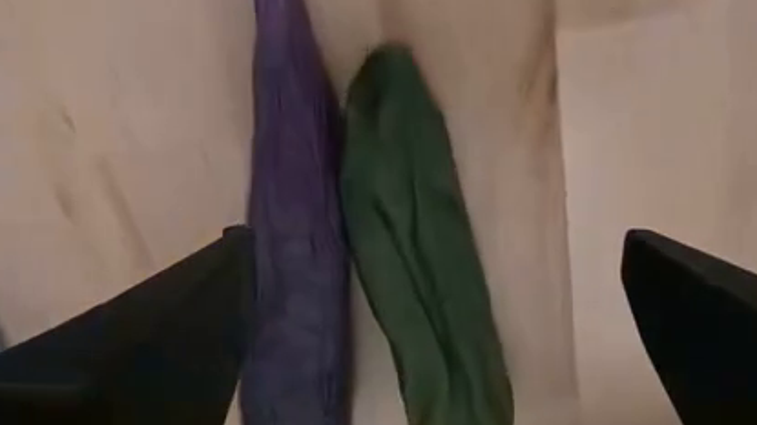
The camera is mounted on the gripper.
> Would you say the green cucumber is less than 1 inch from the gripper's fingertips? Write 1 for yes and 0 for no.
0
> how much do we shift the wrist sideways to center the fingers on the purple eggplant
1.5 inches left
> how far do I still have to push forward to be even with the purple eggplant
~1.8 inches
